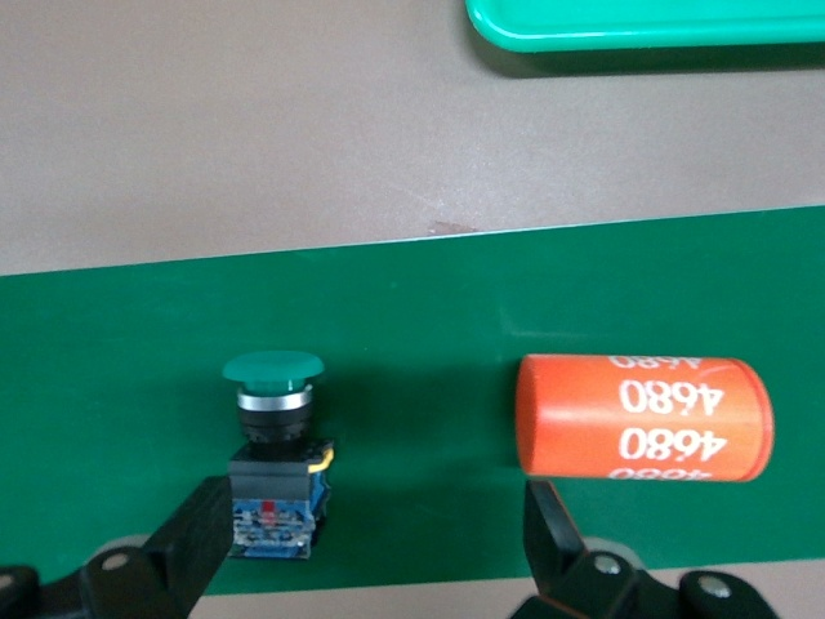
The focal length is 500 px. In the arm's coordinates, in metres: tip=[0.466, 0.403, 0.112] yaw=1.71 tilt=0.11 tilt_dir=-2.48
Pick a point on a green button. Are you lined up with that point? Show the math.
Green button: pixel (273, 439)
Spot straight below the gripper: (395, 450)
Gap right in the image ≈ -0.045 m
Gap up in the image ≈ 0.011 m
Image right, in the arm's axes = (cos(yaw), sin(yaw)) = (cos(1.71), sin(1.71)) = (-0.139, 0.990)
Image up, in the arm's axes = (-sin(yaw), cos(yaw)) = (-0.990, -0.139)
Move = gap right × image right + gap up × image up = -0.045 × (-0.139, 0.990) + 0.011 × (-0.990, -0.139) = (-0.005, -0.046) m
Goal = tip + move = (0.466, 0.403) + (-0.005, -0.046) = (0.461, 0.357) m
Distance to move = √((-0.005)² + (-0.046)²) = 0.046 m
Lined up (within 0.02 m)? 0.046 ≥ 0.02, so no
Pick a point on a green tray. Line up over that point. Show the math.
Green tray: pixel (645, 32)
Spot straight below the gripper: (395, 450)
Gap right in the image ≈ 0.121 m
Gap up in the image ≈ 0.196 m
Image right, in the arm's axes = (cos(yaw), sin(yaw)) = (cos(1.71), sin(1.71)) = (-0.139, 0.990)
Image up, in the arm's axes = (-sin(yaw), cos(yaw)) = (-0.990, -0.139)
Move = gap right × image right + gap up × image up = 0.121 × (-0.139, 0.990) + 0.196 × (-0.990, -0.139) = (-0.211, 0.093) m
Goal = tip + move = (0.466, 0.403) + (-0.211, 0.093) = (0.255, 0.496) m
Distance to move = √((-0.211)² + 0.093²) = 0.231 m
Lined up before moving (within 0.02 m)? 0.231 ≥ 0.02, so no
